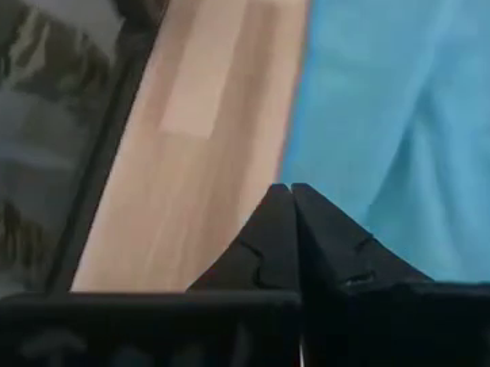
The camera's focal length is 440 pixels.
What lateral offset separates the teal cloth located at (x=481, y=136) from the gripper's fingertips?
Right: 137 mm.
How far should the end effector advance along its axis to be level with the teal cloth?
157 mm.
